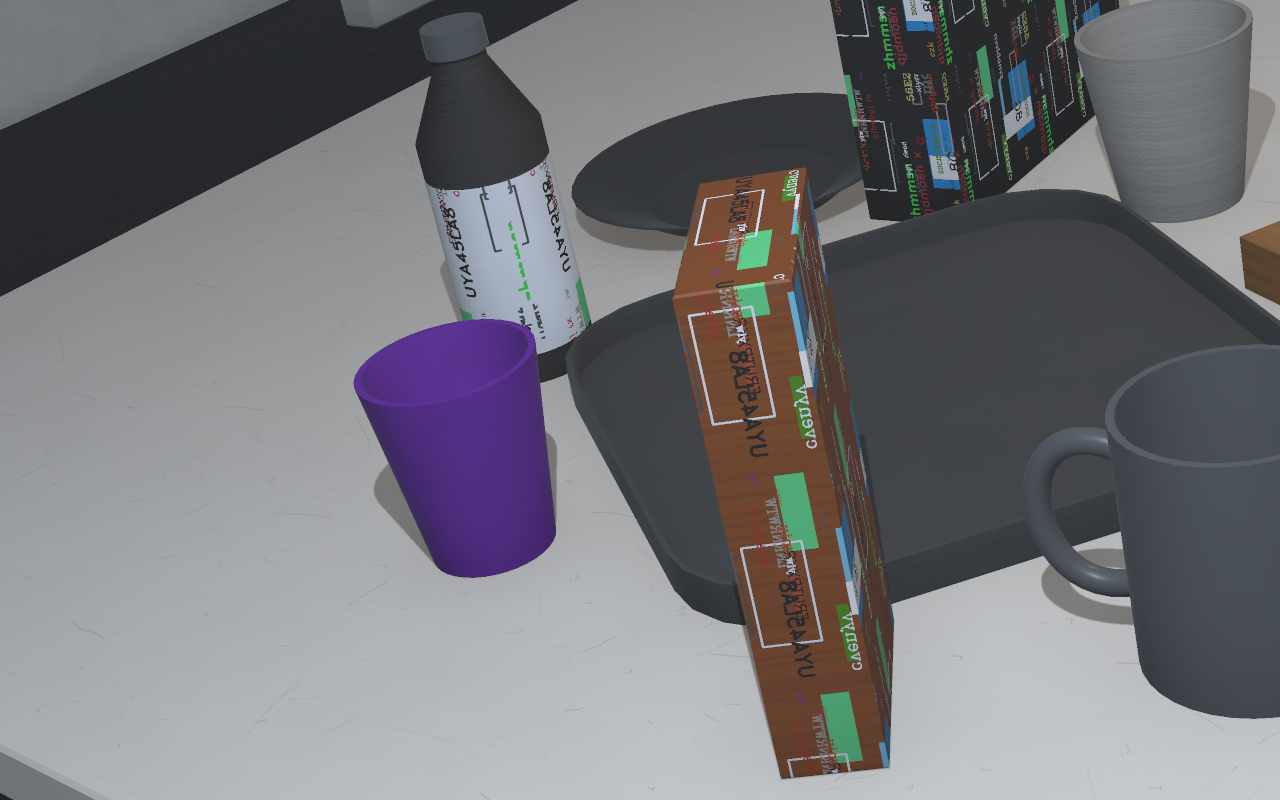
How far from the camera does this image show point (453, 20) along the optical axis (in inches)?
43.61

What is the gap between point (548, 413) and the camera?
1.120m

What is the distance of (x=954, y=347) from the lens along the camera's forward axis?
108.5 cm

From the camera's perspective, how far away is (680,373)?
1.121 meters

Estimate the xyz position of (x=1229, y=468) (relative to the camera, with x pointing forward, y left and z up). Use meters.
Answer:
(0.756, -0.186, -0.022)

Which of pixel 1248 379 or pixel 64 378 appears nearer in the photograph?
pixel 1248 379

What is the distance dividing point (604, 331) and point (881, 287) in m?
0.136

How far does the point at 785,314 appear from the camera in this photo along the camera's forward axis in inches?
29.20

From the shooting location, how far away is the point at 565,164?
1.415 meters

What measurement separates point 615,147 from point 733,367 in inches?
24.58

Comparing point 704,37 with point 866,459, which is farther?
point 704,37

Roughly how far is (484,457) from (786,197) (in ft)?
0.723

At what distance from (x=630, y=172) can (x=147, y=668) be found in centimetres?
47.4

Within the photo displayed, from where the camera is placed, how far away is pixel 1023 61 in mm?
1236

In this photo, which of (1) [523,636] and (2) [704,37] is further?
(2) [704,37]

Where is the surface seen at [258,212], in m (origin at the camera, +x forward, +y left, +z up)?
(1.455, 0.232, 0.114)

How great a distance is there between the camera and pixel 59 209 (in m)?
3.511

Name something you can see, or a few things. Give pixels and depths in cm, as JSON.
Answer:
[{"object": "bottle", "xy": [497, 194], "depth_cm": 110.9}, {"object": "box", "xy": [788, 470], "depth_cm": 76.7}]
